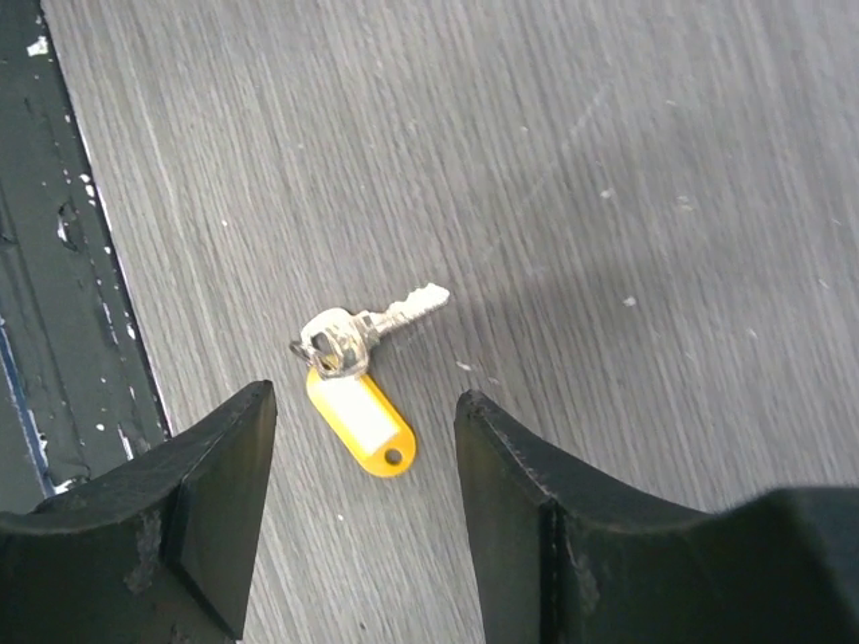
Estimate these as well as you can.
Query: If the image is cropped to the columns between its left edge and the black mounting strip at (2, 269)'s center, is the yellow tag at (360, 419)'s center inside the crop?
(a) yes (b) no
Result: b
Query: Is it untrue that the yellow tag at (360, 419) is not right of the black mounting strip at (2, 269)?
(a) no (b) yes
Result: b
